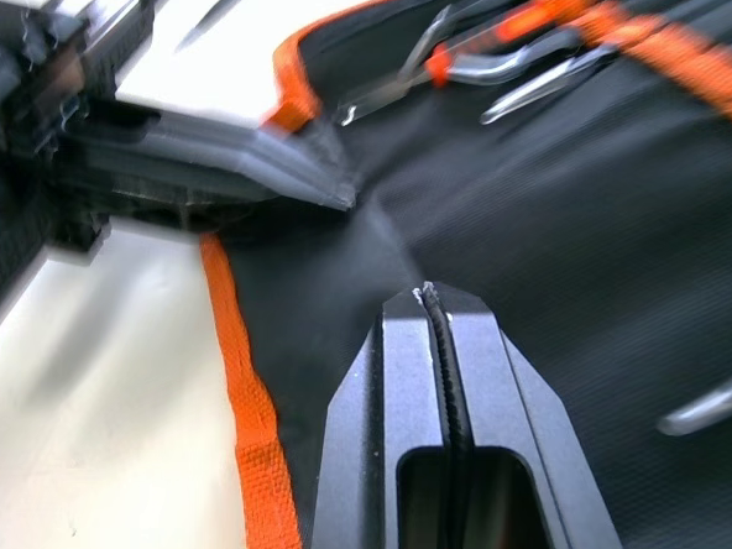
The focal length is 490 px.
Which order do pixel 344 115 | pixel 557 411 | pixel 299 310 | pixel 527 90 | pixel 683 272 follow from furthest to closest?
pixel 344 115 → pixel 527 90 → pixel 299 310 → pixel 683 272 → pixel 557 411

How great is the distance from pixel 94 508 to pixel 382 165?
0.374 feet

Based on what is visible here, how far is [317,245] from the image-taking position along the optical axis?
5.19 inches

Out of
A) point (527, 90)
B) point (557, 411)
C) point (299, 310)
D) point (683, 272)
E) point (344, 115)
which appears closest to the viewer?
point (557, 411)

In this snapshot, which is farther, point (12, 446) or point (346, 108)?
point (346, 108)

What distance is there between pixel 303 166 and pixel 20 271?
0.245ft

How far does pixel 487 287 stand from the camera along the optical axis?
110mm

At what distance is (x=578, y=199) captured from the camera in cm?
11.2

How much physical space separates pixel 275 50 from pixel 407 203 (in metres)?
0.10

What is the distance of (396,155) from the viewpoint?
14.5 centimetres

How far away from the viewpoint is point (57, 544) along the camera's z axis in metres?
0.11

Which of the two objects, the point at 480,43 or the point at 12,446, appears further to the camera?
the point at 480,43

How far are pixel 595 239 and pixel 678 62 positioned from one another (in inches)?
2.49

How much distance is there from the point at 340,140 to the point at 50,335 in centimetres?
10.6

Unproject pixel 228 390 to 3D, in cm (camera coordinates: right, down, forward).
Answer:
(-3.4, 2.8, 11.8)

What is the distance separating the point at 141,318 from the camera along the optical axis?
13.8 cm

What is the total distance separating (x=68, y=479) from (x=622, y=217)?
14.3 cm

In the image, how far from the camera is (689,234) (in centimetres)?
10.0

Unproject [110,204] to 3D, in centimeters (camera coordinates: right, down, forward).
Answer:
(-6.9, -1.9, 13.1)

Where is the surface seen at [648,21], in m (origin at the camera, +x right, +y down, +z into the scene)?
(0.085, -0.076, 0.140)

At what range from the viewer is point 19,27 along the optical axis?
108mm

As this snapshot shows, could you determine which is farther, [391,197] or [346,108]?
[346,108]

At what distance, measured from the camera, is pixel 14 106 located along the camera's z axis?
0.10 meters
